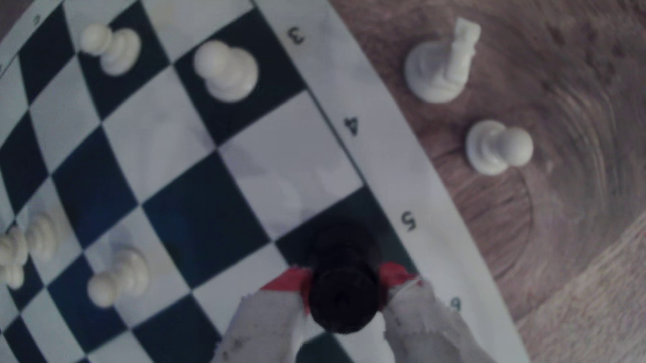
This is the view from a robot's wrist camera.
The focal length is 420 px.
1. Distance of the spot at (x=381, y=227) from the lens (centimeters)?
14.2 centimeters
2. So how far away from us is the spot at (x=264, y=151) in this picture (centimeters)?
13.9 centimeters
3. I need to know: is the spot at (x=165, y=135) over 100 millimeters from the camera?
Yep
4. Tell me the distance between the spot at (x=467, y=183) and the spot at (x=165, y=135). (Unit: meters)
0.110 meters
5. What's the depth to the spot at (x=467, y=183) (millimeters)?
142 millimeters
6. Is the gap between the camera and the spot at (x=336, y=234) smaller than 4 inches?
Nope
